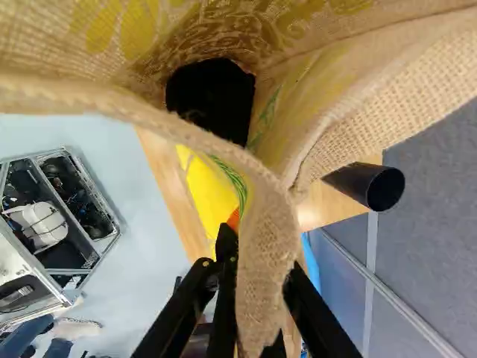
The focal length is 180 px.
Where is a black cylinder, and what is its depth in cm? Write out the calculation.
Location: (355, 175)
Endpoints: (354, 199), (374, 164)
Apparent size = sqrt((374 - 354)^2 + (199 - 164)^2) = 40 px
Actual size: about 7.6 cm
Depth = focal length * actual size / apparent size = 180 * 7.6 / 40 = 34.2 cm
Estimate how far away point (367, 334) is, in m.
0.884
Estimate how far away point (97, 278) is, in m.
1.209
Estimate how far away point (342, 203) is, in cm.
53.3
